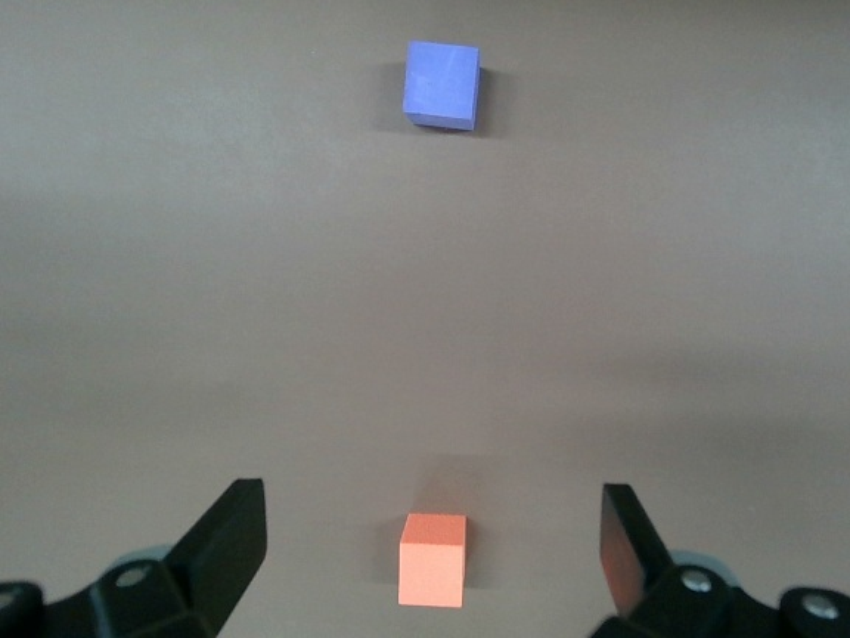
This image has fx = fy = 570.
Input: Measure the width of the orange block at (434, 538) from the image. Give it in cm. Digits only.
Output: 6.0
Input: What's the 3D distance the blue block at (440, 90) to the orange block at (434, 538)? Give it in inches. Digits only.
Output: 16.4
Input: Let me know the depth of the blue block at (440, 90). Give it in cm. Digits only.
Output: 48.8
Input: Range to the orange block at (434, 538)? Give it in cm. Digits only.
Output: 55.0
